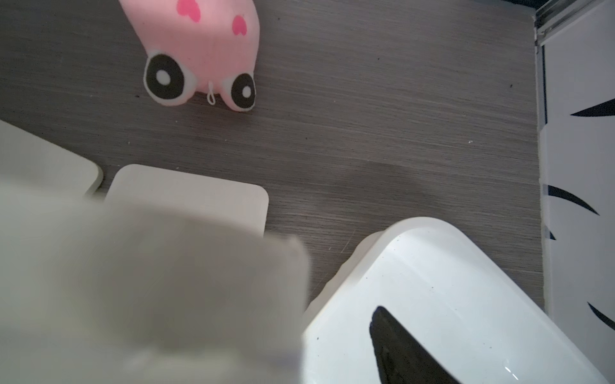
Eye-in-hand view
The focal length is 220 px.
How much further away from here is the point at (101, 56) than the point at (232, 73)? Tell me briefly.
Just about 1.4 inches.

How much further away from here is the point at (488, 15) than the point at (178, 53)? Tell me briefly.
Just about 5.0 inches.

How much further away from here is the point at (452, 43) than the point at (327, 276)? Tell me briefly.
Just about 2.3 inches.

